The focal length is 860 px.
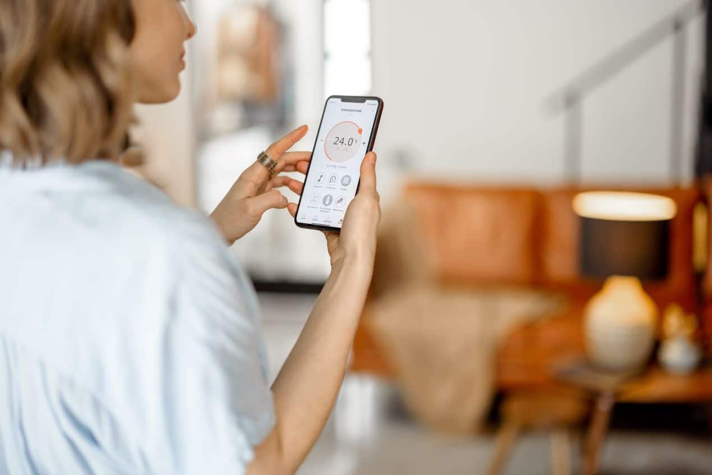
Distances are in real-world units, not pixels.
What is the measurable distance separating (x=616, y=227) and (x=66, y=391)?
2.33 meters

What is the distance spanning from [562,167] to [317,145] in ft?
13.3

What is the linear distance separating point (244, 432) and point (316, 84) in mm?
4641

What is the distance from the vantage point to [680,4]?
4609 millimetres

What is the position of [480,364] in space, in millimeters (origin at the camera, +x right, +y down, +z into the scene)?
(464, 472, 3197)

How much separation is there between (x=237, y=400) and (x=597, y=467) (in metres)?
2.39

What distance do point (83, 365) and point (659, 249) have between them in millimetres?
2374

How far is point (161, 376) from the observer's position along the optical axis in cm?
58

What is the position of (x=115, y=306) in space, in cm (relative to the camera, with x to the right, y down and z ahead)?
(-16, 5, 58)

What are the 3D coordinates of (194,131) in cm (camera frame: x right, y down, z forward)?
(-26, -17, 141)

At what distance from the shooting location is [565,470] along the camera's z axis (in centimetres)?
259

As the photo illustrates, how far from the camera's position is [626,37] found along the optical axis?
4.68m

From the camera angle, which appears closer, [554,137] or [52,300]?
[52,300]

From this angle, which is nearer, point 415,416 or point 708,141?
point 415,416

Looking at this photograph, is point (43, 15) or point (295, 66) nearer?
point (43, 15)

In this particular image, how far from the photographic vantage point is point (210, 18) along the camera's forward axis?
508cm

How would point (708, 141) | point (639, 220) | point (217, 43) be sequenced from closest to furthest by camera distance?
point (639, 220) < point (708, 141) < point (217, 43)

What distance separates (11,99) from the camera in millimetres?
588

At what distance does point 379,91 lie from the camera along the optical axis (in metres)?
4.86

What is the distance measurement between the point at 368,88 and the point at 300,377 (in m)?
0.52

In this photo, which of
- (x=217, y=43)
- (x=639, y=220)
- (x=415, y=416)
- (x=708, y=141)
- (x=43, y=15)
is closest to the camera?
(x=43, y=15)

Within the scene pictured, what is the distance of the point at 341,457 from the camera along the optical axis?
9.48 ft

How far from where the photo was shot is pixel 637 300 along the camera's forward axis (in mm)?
2621
